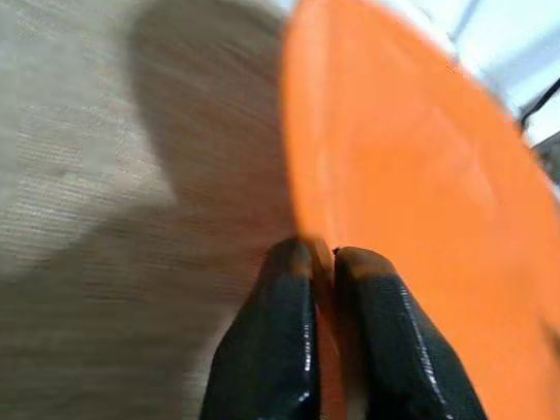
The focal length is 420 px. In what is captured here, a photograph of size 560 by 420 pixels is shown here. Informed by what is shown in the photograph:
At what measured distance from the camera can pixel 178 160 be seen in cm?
12.2

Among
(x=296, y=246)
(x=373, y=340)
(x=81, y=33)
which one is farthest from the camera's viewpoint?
(x=81, y=33)

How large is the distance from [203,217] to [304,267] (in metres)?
0.046

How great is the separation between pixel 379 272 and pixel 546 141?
0.559 meters

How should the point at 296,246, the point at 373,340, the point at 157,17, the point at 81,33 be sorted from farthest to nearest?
the point at 157,17
the point at 81,33
the point at 296,246
the point at 373,340

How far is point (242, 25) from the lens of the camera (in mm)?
190

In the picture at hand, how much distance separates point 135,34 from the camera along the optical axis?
0.458 ft

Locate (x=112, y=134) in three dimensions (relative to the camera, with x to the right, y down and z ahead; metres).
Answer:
(-0.045, -0.020, 0.112)

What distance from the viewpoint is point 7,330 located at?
76 mm

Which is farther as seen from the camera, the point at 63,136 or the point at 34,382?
the point at 63,136

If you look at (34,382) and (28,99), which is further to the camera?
(28,99)

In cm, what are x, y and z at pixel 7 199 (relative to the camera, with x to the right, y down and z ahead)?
(-5.7, -0.2, 8.7)

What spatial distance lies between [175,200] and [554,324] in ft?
0.660

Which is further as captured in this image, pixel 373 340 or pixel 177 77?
pixel 177 77

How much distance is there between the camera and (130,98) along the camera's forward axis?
123 mm

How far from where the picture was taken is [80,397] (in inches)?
3.01

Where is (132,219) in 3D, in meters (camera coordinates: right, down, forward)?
(-0.036, 0.002, 0.102)

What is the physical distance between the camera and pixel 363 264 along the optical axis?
0.264ft

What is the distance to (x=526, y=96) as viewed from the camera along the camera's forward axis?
1.578ft

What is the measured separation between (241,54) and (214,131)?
0.173ft

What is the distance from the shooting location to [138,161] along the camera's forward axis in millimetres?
113

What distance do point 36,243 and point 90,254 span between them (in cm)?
1.1

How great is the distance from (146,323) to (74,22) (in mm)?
93
